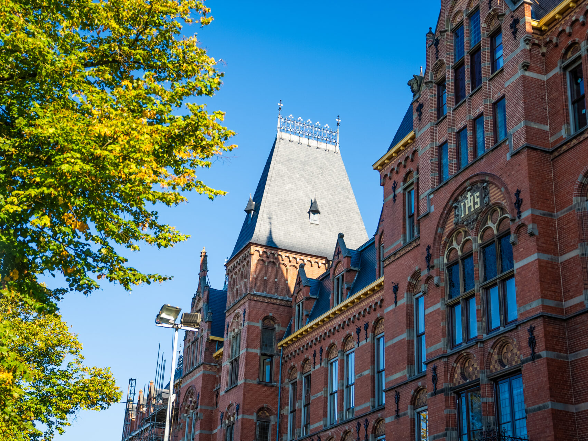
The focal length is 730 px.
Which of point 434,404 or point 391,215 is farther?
point 391,215

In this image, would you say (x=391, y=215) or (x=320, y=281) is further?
(x=320, y=281)

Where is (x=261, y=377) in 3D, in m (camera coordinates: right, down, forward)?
(-1.74, 8.37, 38.70)

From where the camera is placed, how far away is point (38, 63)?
16.1 meters

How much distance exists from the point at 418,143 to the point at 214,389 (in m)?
24.7

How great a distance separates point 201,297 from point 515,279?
34.3 m

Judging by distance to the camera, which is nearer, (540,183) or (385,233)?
(540,183)

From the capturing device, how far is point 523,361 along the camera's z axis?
17238 millimetres

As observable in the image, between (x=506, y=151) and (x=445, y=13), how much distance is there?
709 cm

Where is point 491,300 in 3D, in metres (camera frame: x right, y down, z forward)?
(5.31, 2.16, 19.60)

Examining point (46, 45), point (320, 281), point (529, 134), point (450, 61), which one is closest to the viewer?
point (46, 45)

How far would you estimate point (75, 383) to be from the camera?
105 ft

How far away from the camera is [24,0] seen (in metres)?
16.6

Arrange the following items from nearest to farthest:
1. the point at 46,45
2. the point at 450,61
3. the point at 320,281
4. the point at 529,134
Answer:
1. the point at 46,45
2. the point at 529,134
3. the point at 450,61
4. the point at 320,281

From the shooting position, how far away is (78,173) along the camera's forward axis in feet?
49.6

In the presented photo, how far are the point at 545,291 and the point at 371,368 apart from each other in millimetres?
12663

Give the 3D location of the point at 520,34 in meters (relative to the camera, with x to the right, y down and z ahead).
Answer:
(6.27, -5.16, 20.28)

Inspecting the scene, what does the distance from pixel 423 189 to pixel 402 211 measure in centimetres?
244

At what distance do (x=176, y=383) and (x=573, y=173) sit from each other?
132 ft

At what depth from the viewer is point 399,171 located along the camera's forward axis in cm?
2721

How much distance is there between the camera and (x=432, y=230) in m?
22.5

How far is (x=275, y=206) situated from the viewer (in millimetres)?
43929

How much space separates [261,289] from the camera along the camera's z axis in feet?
134
